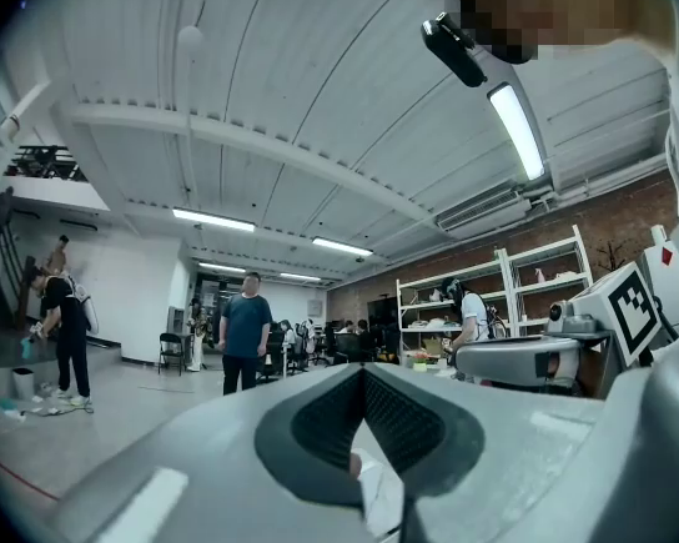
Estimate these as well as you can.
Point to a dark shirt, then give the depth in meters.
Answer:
<246, 341>, 1.89 metres
